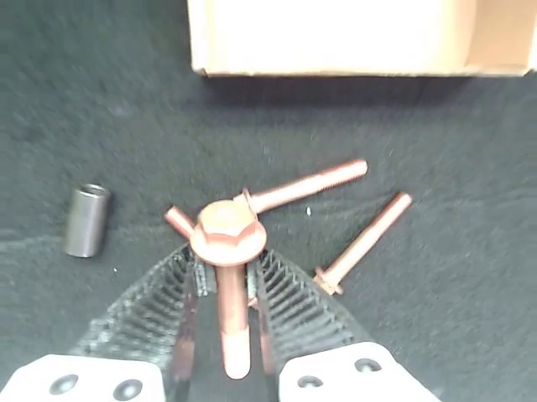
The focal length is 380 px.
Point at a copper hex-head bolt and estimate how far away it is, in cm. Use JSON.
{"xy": [262, 201], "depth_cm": 19.1}
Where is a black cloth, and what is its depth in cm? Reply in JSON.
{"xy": [106, 106], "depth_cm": 17.8}
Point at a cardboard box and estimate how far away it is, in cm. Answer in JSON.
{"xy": [239, 37], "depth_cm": 16.9}
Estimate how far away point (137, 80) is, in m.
0.177
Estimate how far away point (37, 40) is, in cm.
16.8
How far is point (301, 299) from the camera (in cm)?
10.0
